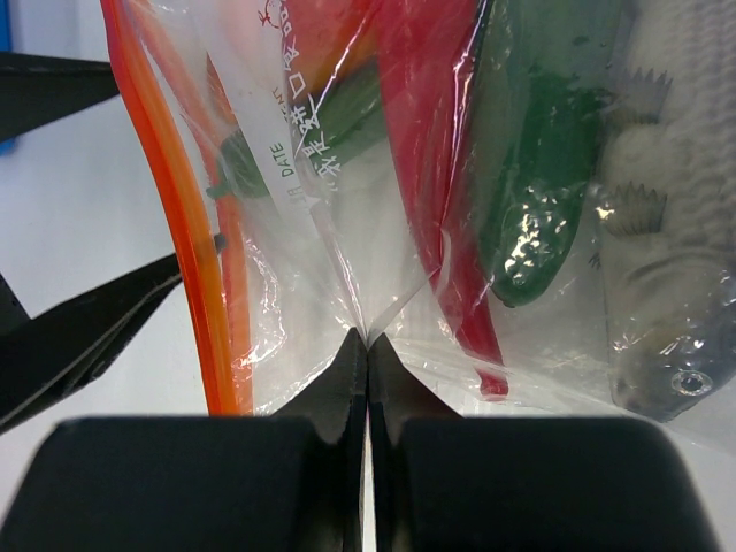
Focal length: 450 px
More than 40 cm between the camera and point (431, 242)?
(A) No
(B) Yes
A
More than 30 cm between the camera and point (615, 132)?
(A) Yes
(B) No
B
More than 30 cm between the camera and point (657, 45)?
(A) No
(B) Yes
A
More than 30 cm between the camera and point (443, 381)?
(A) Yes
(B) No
B
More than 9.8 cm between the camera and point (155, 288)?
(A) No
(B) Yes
B
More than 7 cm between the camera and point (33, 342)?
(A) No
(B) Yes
B
